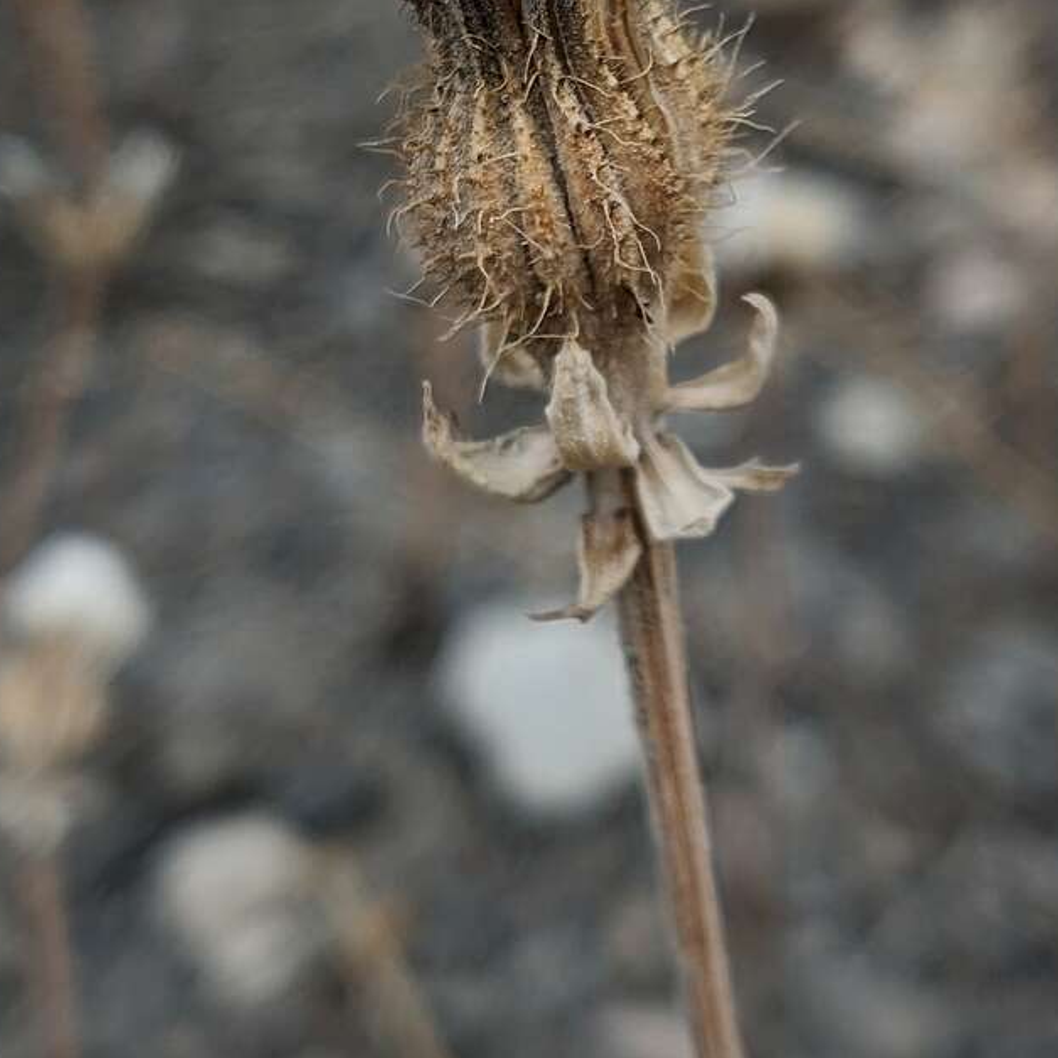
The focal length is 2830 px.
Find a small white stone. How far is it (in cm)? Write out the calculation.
Position in the image: (540, 709)
Edge pixels: (471, 609), (609, 805)
Apparent size = √((609 − 471)² + (805 − 609)²) = 240 px
Actual size ≈ 2.0 cm
Depth = focal length × actual size ÷ apparent size = 2830 × 2.0 ÷ 240 = 23.6 cm
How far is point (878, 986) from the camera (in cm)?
21.4
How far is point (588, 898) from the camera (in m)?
0.221
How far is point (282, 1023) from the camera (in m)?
0.212
